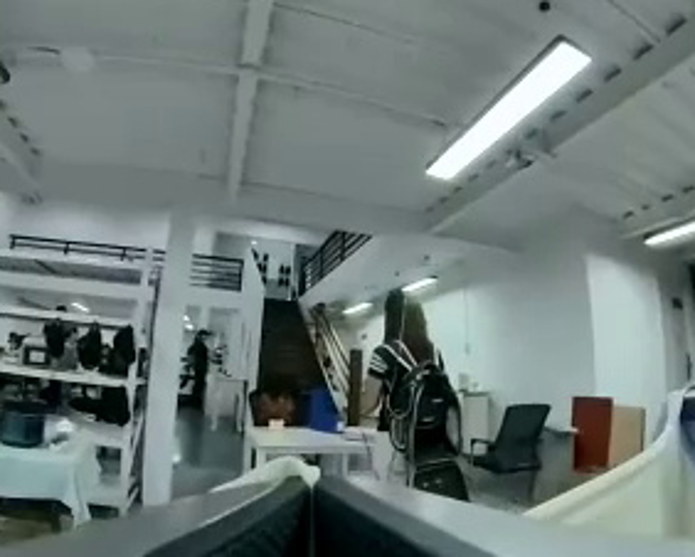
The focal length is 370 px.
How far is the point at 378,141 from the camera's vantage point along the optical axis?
2.720 m

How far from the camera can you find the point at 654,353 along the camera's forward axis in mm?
3504

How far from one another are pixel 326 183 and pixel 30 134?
2.623 metres

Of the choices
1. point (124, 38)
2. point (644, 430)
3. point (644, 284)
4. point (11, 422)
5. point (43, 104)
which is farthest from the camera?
point (644, 284)

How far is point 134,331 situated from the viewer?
227.2cm

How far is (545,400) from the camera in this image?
3555mm

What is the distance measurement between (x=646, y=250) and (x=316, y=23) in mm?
4415

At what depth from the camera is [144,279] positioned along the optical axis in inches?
93.49

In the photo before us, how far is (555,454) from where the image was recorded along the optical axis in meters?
2.945

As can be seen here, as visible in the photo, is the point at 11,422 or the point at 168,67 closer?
the point at 11,422

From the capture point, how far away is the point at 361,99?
2215 millimetres

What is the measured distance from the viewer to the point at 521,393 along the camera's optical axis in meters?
3.874

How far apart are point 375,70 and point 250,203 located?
1764mm

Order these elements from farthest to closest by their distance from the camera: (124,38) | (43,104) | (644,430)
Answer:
(644,430) → (43,104) → (124,38)

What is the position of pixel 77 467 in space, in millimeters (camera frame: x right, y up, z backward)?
(-1268, -901, -1372)

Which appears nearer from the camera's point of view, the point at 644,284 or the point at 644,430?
the point at 644,430

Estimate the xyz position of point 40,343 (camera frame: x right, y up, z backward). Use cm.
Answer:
(-222.0, -46.6, -215.5)

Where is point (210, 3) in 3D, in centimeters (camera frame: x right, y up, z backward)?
(-64.5, 137.7, -153.1)

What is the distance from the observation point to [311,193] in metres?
3.541

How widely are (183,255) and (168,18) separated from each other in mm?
1950

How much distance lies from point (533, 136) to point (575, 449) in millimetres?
2761

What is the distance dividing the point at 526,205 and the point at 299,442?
10.134 ft

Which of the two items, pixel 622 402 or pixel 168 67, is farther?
pixel 622 402
